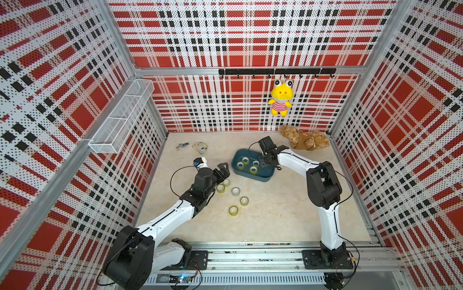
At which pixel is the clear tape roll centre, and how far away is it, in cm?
(235, 191), 95.3 cm
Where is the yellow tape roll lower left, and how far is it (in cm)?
(233, 211), 89.0 cm
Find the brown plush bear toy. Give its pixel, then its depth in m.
(298, 140), 1.079 m
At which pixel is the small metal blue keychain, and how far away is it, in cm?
(180, 146), 114.5 cm
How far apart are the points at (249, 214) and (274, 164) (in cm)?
28.3
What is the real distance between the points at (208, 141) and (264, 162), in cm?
46.6
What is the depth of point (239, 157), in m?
1.083
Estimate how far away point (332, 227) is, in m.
0.607
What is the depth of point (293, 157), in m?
0.675
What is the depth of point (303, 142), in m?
1.064
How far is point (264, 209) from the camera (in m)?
0.899
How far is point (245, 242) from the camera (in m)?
0.807
